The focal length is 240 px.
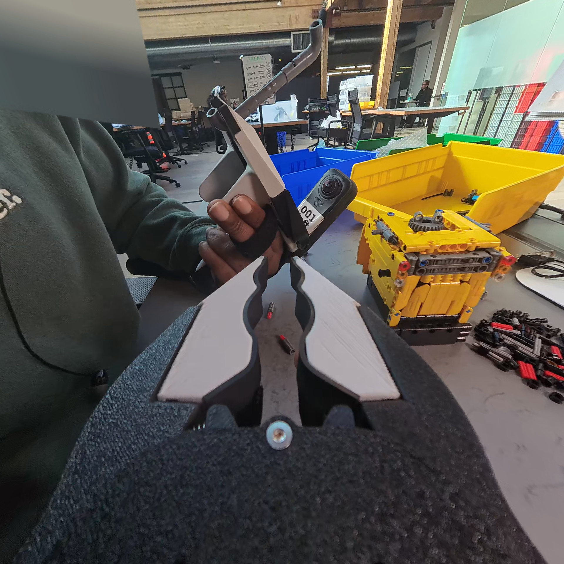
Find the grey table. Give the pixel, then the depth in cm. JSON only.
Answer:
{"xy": [505, 444], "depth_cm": 16.4}

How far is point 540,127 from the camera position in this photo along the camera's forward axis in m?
3.45

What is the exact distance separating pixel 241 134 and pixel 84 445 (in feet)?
0.54

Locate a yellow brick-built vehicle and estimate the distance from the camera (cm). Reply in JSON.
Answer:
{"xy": [427, 268], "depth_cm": 18.9}

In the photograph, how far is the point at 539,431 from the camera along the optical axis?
16.8 cm

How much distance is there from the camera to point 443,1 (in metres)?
4.84

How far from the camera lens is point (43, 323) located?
0.18 metres

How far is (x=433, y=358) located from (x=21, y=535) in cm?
32.1

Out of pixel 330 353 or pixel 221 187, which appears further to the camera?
pixel 221 187

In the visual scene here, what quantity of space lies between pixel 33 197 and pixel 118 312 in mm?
121

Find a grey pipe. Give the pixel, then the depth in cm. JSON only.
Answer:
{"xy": [283, 73], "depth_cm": 15.0}

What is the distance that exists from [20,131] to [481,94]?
20.450ft

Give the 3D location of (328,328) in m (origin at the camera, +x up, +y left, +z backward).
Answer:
(-0.017, -0.017, -0.085)

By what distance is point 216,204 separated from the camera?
0.17 metres

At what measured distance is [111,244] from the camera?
0.822 feet

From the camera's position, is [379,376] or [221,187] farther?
[221,187]

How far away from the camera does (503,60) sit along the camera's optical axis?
366.4 cm

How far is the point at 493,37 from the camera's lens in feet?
12.36

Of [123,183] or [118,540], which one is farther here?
[123,183]

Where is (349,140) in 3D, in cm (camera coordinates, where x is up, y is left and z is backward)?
(209.2, -99.9, -349.2)
